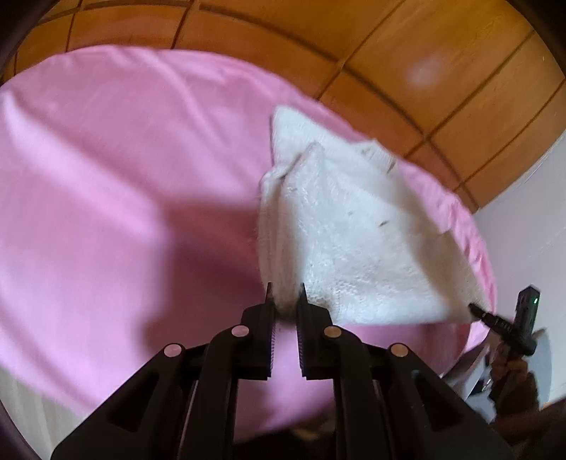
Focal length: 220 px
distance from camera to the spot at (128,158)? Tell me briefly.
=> The depth of the spot at (128,158) is 16.0 cm.
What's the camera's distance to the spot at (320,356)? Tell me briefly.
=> From the lens, the spot at (320,356) is about 6.8 cm away.
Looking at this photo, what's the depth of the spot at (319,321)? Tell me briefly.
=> The spot at (319,321) sits 8.4 cm from the camera.
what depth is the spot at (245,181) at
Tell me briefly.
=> Measured from the camera, the spot at (245,181) is 22.3 cm away.
